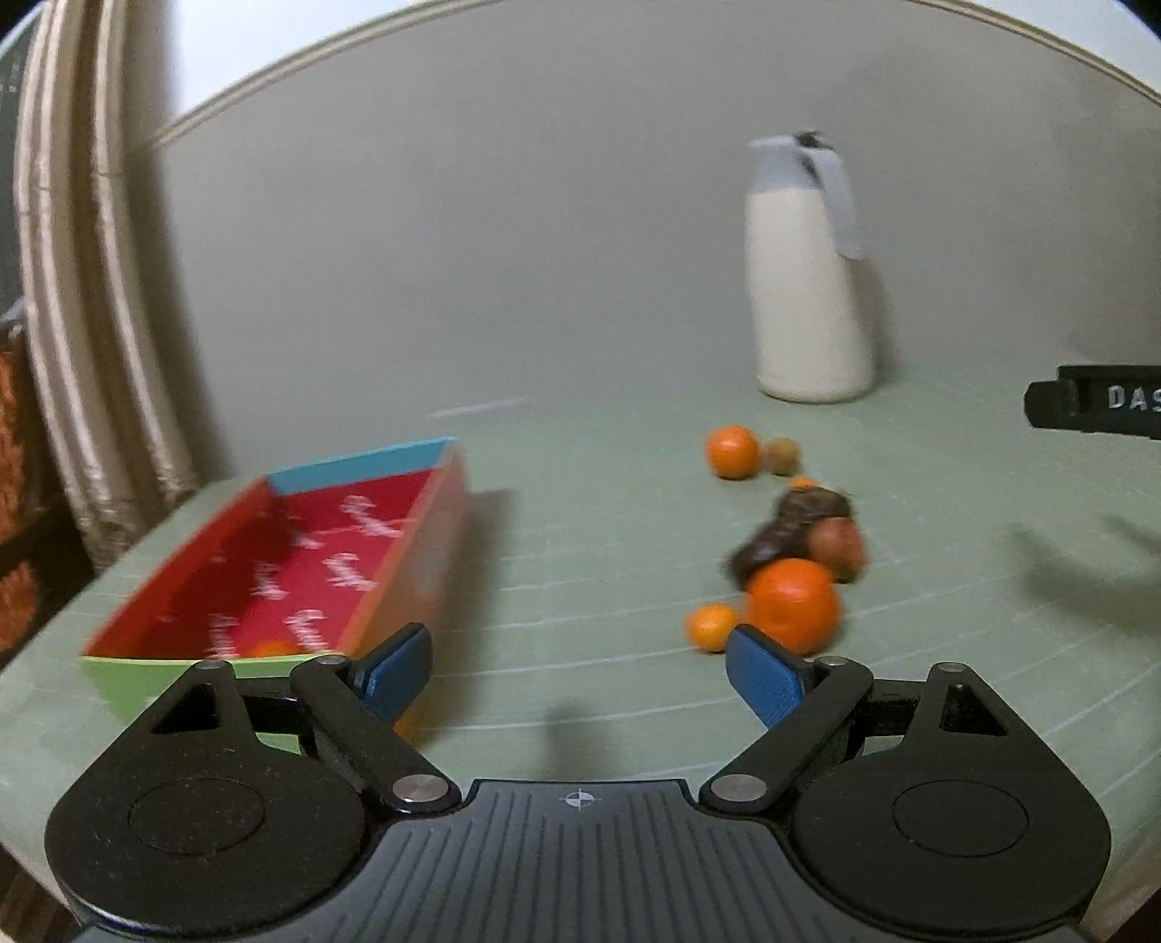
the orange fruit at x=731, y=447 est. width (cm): 4.0
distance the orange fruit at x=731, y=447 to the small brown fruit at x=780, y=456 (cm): 3.6
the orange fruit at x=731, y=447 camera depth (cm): 37.0
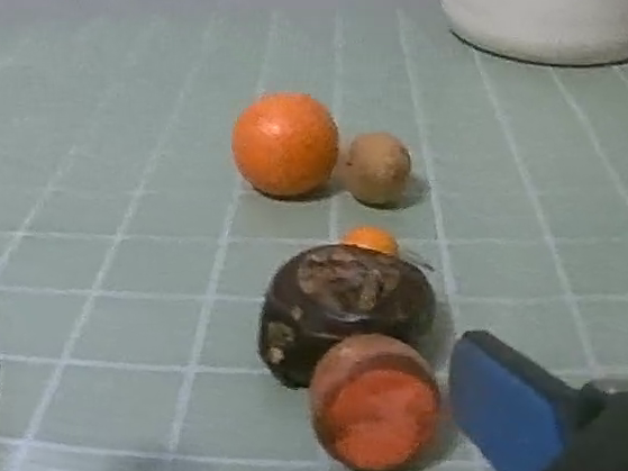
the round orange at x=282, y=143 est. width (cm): 3.9
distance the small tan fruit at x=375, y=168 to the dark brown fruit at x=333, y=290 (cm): 8.8
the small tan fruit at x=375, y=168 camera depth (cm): 29.3
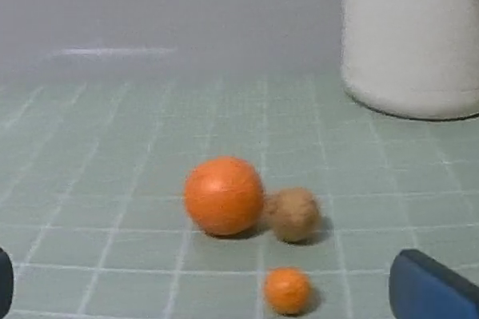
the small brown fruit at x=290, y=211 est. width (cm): 2.5
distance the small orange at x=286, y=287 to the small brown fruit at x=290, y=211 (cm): 5.0
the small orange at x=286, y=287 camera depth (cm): 23.1
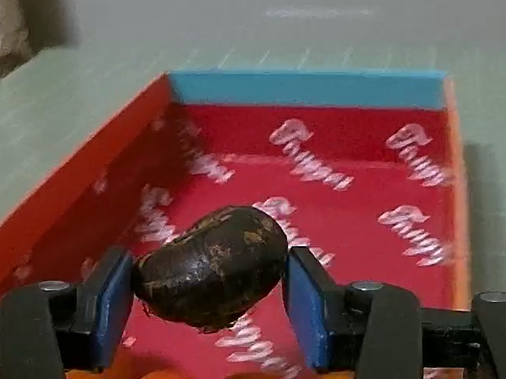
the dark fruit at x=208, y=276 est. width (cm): 2.5
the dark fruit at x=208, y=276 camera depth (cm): 13.6
